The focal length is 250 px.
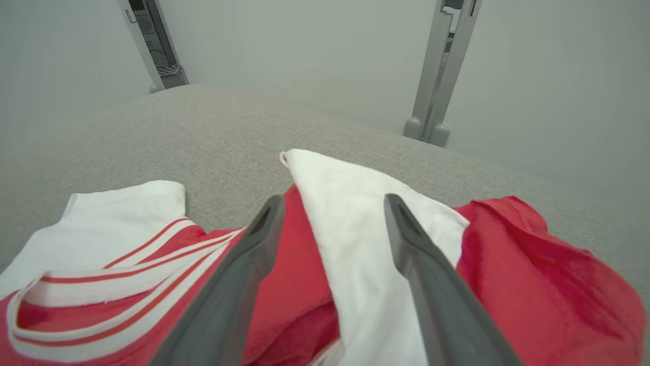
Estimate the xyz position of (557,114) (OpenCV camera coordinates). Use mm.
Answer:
(449, -131, 470)

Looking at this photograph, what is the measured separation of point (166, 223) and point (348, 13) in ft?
1.937

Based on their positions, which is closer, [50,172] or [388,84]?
[50,172]

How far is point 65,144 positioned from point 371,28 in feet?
1.968

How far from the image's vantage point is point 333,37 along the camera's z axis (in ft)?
2.049

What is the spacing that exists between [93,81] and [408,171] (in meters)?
0.896

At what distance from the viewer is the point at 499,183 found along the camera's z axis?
0.866 feet

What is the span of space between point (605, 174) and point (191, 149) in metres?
0.741

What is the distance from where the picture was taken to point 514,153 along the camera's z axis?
0.550 metres

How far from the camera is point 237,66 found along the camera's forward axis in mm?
856

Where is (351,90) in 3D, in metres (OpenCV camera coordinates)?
(0.074, -0.248, 0.681)

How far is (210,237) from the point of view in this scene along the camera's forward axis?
0.643 feet

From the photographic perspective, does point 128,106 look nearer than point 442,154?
No

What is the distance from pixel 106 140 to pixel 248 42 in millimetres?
581

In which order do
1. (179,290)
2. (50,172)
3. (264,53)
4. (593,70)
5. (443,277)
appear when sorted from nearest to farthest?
(443,277)
(179,290)
(50,172)
(593,70)
(264,53)

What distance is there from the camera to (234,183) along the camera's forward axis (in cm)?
25.4

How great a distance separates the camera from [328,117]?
0.381 m

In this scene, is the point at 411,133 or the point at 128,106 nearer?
the point at 128,106

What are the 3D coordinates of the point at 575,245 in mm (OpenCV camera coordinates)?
(207, 52, 199)

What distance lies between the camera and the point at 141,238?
19.9 centimetres

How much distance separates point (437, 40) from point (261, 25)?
483mm

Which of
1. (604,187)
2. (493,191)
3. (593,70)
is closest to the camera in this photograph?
(493,191)

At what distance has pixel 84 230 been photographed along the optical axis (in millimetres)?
212
